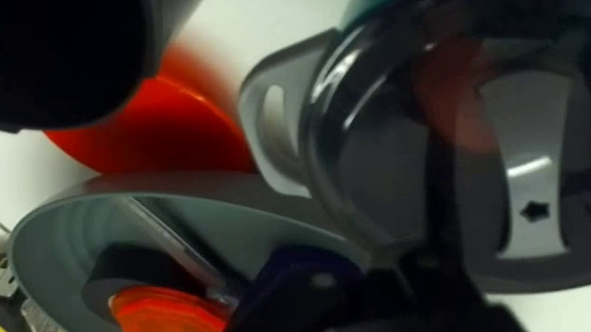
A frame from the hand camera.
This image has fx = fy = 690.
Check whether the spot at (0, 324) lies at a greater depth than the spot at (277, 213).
Yes.
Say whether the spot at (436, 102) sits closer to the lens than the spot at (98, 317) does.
Yes.
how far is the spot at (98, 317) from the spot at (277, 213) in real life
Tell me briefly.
7.8 inches or so.
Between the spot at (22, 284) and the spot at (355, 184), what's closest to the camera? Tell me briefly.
Looks like the spot at (355, 184).
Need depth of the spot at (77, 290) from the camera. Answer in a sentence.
Its depth is about 16.3 inches.
